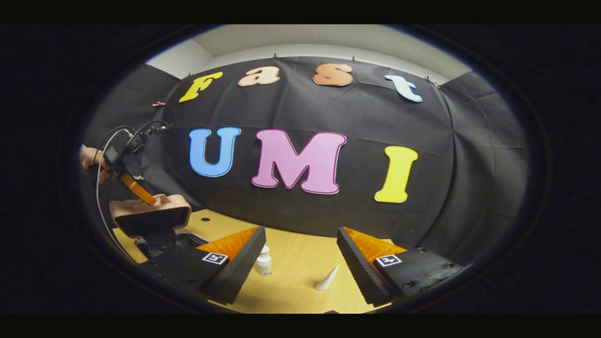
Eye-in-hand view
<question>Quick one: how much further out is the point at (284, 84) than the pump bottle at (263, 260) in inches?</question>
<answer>11.0</answer>
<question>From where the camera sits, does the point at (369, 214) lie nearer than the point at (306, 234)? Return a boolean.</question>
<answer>True</answer>
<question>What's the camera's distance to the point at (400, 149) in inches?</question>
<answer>20.1</answer>
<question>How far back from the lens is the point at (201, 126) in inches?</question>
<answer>24.5</answer>
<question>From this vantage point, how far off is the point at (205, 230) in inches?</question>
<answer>21.8</answer>
